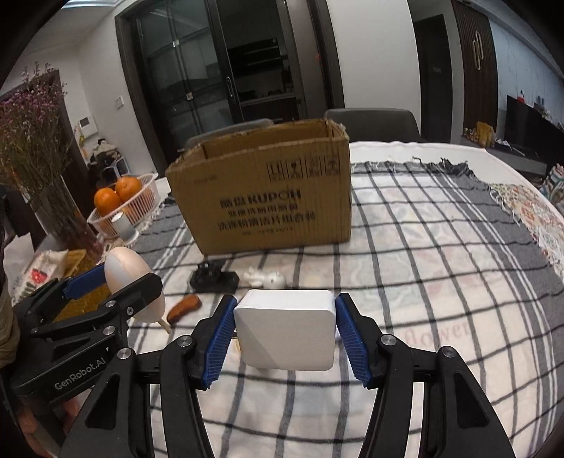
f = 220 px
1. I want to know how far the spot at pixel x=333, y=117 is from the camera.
Relative to the camera, the spot at pixel x=333, y=117 sits at a depth of 656 mm.
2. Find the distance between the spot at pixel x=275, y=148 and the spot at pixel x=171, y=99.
Straight-line distance, the spot at pixel x=275, y=148 to the spot at pixel x=171, y=99: 1704 mm.
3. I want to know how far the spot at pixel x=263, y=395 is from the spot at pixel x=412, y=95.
The Euclidean distance from the spot at pixel x=263, y=395 to the spot at pixel x=412, y=95 measures 1732 mm.
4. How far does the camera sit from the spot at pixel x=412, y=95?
Measured from the camera, the spot at pixel x=412, y=95 is 1061 mm away.
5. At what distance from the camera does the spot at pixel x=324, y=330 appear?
Looking through the camera, the spot at pixel x=324, y=330 is about 100 mm away.
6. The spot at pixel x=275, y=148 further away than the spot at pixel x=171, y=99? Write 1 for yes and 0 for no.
0
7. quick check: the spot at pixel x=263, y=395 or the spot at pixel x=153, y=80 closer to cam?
Of the spot at pixel x=153, y=80 and the spot at pixel x=263, y=395, the one nearer the lens is the spot at pixel x=263, y=395.
